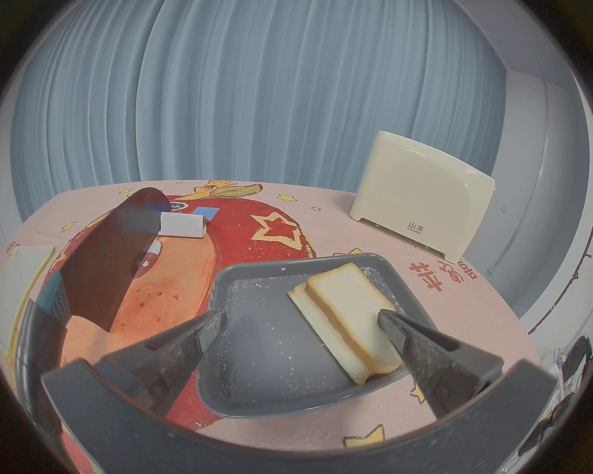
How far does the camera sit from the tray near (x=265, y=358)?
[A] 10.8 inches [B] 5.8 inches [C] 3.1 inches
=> C
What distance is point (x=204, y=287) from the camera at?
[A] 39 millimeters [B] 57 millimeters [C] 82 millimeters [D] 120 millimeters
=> D
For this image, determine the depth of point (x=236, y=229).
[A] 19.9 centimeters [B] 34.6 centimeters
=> A
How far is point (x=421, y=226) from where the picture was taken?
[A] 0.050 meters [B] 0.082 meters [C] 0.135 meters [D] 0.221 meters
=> D
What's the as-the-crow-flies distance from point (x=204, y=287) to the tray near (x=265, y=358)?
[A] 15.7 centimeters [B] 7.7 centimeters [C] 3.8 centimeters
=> B
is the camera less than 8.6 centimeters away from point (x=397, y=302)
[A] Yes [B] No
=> B
